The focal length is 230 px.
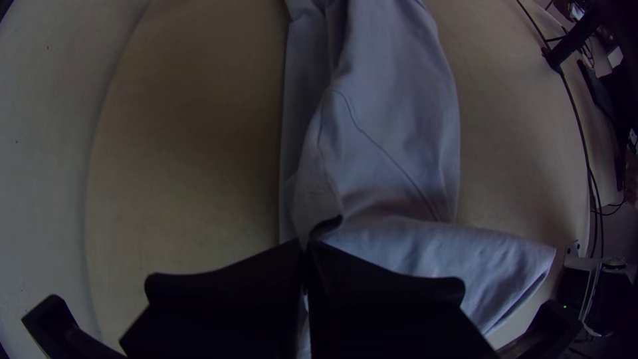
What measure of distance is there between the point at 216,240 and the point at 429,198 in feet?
0.591

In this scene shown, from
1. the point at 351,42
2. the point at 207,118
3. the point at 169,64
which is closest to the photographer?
the point at 351,42

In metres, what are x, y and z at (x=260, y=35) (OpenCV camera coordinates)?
(-0.049, -0.164, 0.216)

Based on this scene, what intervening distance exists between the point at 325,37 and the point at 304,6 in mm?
54

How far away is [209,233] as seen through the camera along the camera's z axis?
0.189 metres

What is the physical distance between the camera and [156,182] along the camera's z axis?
0.672ft

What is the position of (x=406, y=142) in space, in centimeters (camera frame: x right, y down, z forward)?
(8.0, -3.1, 16.7)

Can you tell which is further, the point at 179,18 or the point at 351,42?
the point at 179,18

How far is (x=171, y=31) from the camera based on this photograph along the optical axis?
247 mm

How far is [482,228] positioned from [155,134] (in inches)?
13.46

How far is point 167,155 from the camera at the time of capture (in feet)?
0.681

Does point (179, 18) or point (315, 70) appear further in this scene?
point (179, 18)

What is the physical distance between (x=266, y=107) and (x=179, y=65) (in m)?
0.148

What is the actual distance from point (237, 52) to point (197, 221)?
18.1cm

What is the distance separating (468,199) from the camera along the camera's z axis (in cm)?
16.1

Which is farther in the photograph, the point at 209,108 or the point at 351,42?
the point at 209,108

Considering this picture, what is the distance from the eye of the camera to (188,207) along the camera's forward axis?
7.69 inches

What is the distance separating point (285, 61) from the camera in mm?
203

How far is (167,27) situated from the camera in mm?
253

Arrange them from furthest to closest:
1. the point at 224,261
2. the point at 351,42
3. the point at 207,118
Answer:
the point at 207,118, the point at 224,261, the point at 351,42

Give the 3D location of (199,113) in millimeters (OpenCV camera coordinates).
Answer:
(-106, -70, 209)

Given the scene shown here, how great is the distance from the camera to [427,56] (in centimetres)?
17.5

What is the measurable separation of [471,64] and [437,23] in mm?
67
